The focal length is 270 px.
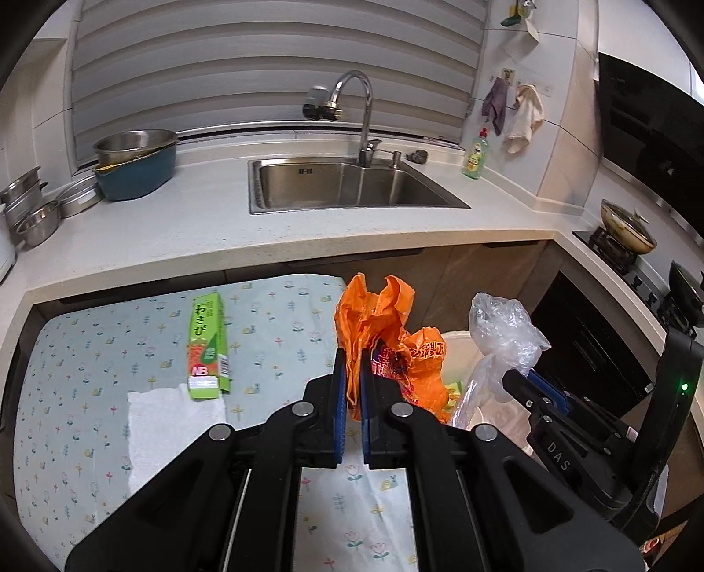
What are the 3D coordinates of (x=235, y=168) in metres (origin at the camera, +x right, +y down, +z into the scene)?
(-0.352, -0.350, 0.705)

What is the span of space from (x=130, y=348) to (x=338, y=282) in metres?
0.374

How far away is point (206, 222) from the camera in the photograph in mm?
456

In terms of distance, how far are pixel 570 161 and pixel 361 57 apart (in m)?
0.915

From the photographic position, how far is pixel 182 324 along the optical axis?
0.357 m

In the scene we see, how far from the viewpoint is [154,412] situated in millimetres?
245

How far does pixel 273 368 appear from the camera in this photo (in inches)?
12.93

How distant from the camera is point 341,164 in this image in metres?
0.869

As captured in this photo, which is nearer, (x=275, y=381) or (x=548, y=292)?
(x=275, y=381)

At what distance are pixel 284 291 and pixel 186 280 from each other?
18.2cm

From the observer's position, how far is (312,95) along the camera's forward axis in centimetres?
57.3

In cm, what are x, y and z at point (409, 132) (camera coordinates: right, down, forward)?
(24.2, -65.0, 100.6)

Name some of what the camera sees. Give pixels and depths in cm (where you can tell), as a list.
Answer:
- blue bowl (134, 174): 47.9 cm
- long green box (207, 348): 30.8 cm
- shiny metal sink (348, 187): 92.1 cm
- white paper towel (172, 423): 24.2 cm
- orange bag (387, 348)
- pale blue cloth (88, 374)

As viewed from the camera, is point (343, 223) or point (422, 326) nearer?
point (343, 223)

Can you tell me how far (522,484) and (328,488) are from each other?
0.822ft

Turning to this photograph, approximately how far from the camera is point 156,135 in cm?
56.4

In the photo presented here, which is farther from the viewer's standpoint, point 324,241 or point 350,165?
point 350,165

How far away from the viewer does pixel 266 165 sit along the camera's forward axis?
78.2 centimetres
